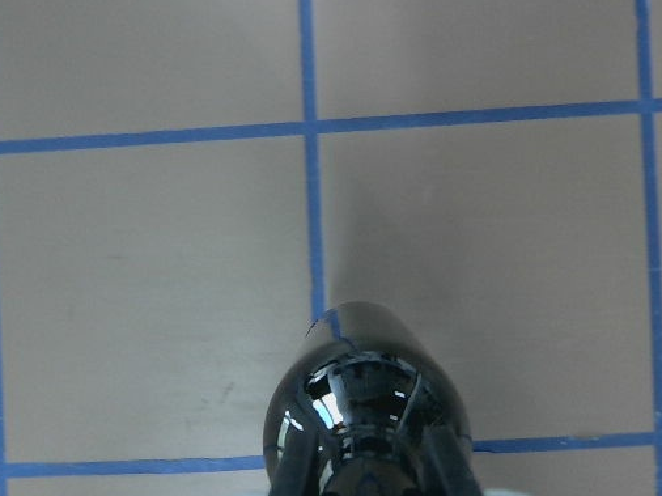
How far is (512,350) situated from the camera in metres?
0.440

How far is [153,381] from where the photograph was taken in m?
0.442

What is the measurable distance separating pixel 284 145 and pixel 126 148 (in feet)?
0.381

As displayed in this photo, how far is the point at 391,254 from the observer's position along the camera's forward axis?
1.443 feet

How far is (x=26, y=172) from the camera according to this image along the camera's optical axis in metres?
0.442

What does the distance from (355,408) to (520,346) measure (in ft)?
0.900

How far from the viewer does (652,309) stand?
0.439 m

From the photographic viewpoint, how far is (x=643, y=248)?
0.438 m

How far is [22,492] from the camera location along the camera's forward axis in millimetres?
444

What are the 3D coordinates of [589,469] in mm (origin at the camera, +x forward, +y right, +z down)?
(440, 187, 160)

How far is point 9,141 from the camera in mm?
442

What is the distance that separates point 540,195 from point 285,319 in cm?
20.5

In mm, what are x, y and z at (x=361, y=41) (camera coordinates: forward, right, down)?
(438, 22, -150)

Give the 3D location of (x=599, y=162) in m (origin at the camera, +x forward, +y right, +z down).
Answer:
(0.438, 0.193, -0.061)

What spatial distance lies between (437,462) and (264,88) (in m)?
0.350

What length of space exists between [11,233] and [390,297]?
283mm

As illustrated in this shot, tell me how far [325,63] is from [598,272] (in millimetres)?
249

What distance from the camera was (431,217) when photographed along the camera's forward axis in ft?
1.441
